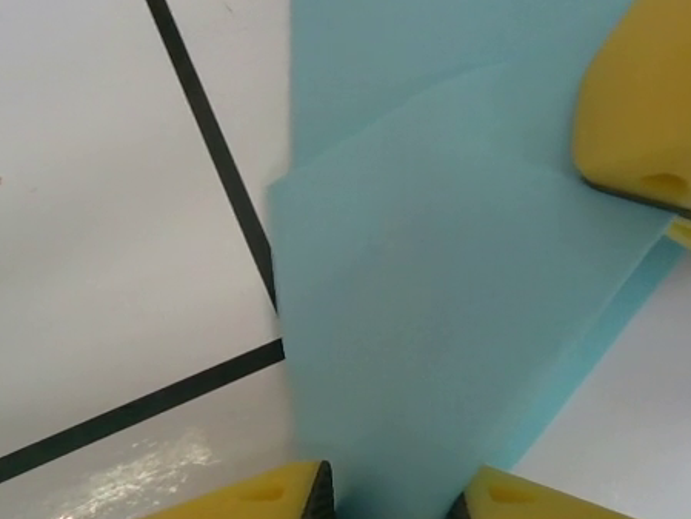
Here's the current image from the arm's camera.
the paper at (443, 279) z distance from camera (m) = 0.106
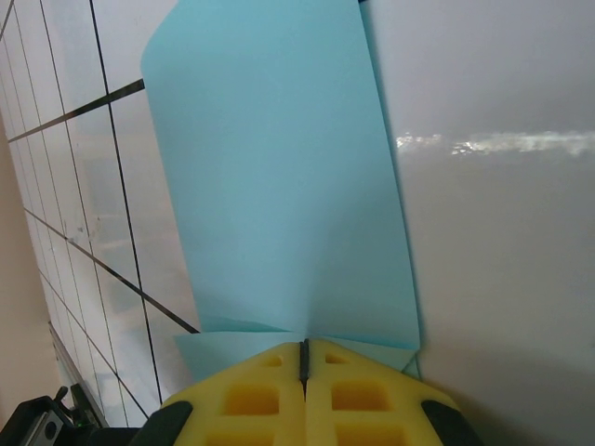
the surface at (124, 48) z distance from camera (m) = 0.147
